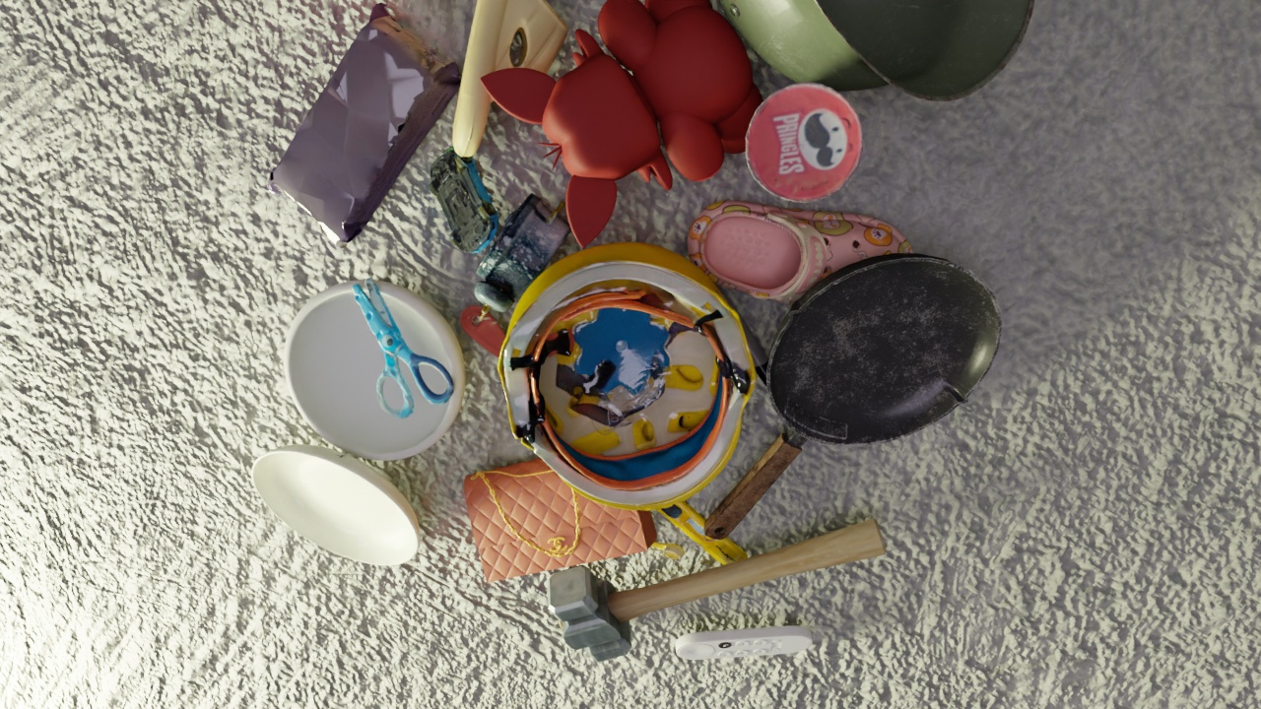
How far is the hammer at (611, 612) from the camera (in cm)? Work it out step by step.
Opposite edges: (550, 605), (884, 550)
True size across the view ≈ 32.6 cm
Size in pixels = sqrt((884 - 550)^2 + (605 - 550)^2) = 338 px
Focal length ≈ 900 px
Depth = focal length * true size / size in pixels = 900 * 32.6 / 338 = 86.8 cm
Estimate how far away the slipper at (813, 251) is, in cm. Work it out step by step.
Opposite edges: (690, 227), (911, 251)
True size across the view ≈ 19.1 cm
Size in pixels = sqrt((911 - 690)^2 + (251 - 227)^2) = 222 px
Depth = focal length * true size / size in pixels = 900 * 19.1 / 222 = 77.4 cm
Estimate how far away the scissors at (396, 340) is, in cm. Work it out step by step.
Opposite edges: (367, 279), (409, 416)
True size across the view ≈ 13.1 cm
Size in pixels = sqrt((409 - 367)^2 + (416 - 279)^2) = 143 px
Depth = focal length * true size / size in pixels = 900 * 13.1 / 143 = 82.4 cm
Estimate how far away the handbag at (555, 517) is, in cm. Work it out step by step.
Opposite edges: (477, 552), (653, 517)
True size across the view ≈ 17.6 cm
Size in pixels = sqrt((653 - 477)^2 + (552 - 517)^2) = 179 px
Depth = focal length * true size / size in pixels = 900 * 17.6 / 179 = 88.5 cm
